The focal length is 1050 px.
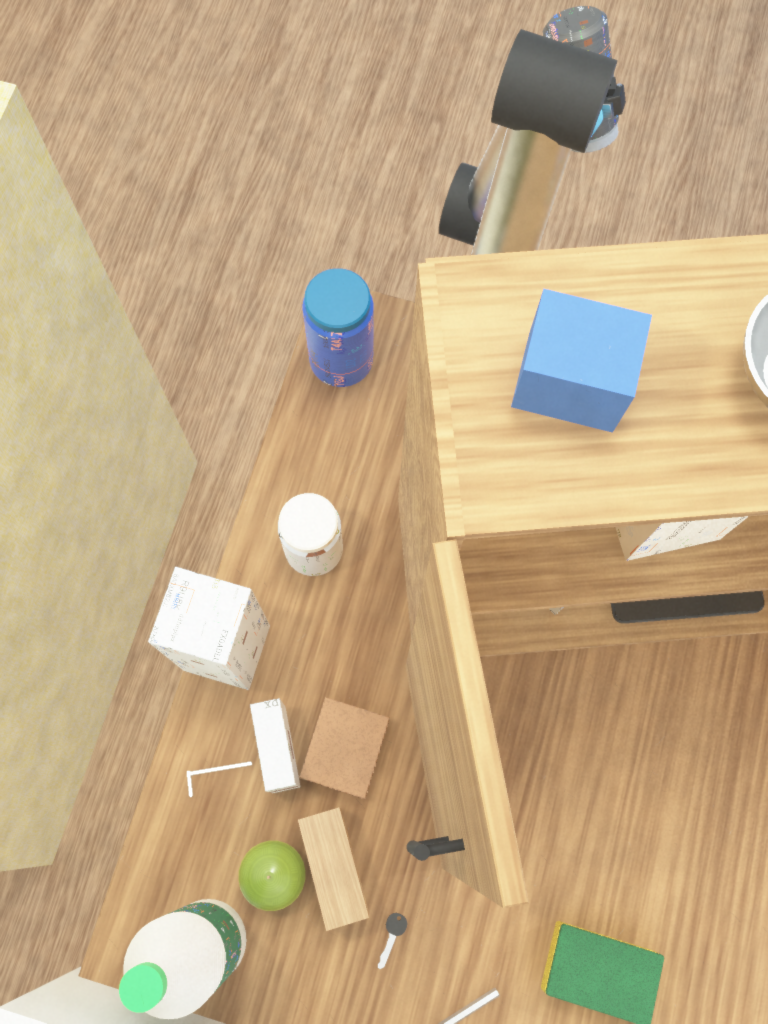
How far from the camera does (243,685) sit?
1041 mm

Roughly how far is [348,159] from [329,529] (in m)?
1.549

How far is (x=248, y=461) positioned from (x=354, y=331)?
1113 mm

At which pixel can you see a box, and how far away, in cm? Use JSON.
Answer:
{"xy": [344, 748], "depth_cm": 103.3}

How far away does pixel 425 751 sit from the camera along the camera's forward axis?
3.221ft

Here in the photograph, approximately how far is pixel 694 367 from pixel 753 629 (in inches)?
21.09

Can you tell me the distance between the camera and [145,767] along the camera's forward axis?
1958 mm

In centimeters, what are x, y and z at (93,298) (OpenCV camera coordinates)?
(-38.2, -28.1, 137.6)

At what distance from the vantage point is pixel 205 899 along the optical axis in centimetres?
101.6

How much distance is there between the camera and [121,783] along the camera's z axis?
1.949 meters

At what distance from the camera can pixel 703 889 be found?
102.6 centimetres

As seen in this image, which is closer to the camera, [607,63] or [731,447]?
[731,447]

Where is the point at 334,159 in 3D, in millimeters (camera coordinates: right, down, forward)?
(-111, -787, 2337)

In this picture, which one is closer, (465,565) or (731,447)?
(731,447)

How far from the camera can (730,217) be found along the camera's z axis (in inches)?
90.83

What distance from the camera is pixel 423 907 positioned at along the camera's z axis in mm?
1018

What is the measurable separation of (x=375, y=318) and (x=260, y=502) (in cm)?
25.3

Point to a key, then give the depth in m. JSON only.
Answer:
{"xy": [394, 931], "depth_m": 1.009}

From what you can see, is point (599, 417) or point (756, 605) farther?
point (756, 605)
